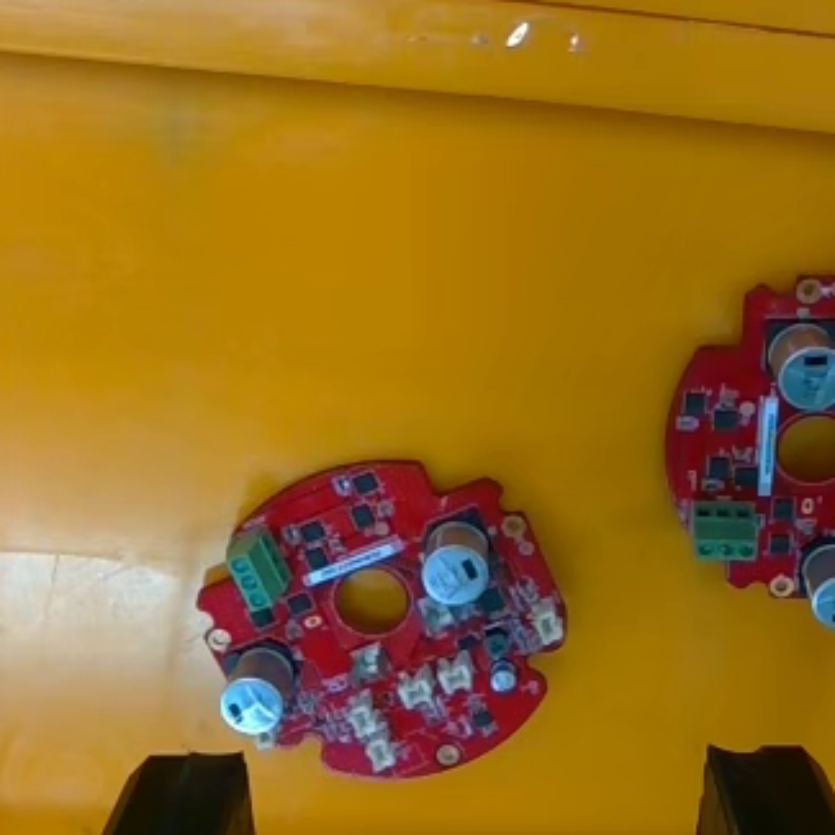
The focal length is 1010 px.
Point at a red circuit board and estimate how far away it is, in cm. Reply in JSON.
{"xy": [330, 527], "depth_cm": 25.7}
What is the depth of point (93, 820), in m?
0.29
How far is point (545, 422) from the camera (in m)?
0.25
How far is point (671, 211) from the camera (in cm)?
23.6
